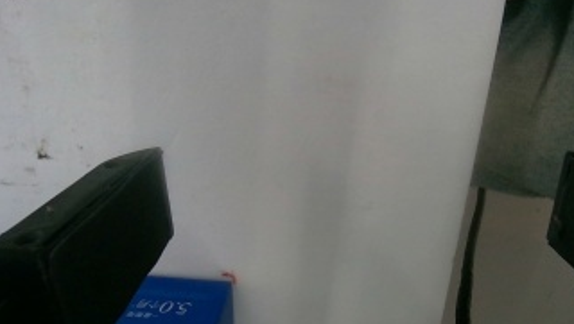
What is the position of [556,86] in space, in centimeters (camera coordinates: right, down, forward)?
(22.7, -6.3, 30.6)

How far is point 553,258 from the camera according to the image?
92.1cm

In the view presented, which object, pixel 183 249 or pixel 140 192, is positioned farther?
pixel 183 249

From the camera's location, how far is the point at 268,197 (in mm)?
242

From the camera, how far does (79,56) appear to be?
223mm

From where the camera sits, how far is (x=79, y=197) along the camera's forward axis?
0.073 meters

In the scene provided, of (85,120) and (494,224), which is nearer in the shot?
(85,120)

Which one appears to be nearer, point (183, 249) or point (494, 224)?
point (183, 249)

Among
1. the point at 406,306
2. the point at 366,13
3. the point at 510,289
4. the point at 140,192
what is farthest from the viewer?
the point at 510,289

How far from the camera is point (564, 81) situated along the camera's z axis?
30.4cm

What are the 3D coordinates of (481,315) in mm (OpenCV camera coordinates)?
(515, 409, 999)

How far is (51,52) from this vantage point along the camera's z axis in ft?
0.732

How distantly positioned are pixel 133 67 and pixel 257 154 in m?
0.084

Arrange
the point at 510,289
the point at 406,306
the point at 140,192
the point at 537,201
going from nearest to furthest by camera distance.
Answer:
the point at 140,192, the point at 406,306, the point at 537,201, the point at 510,289

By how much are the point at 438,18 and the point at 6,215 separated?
287mm

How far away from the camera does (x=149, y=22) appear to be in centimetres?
21.3

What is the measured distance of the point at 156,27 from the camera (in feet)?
0.699

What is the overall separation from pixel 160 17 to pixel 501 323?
44.70 inches

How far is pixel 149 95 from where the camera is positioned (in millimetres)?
227

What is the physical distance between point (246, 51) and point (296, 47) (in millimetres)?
28

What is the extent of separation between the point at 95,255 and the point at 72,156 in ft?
0.653

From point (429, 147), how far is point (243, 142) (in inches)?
4.30

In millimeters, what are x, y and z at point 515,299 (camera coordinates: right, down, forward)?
(594, 360, 972)
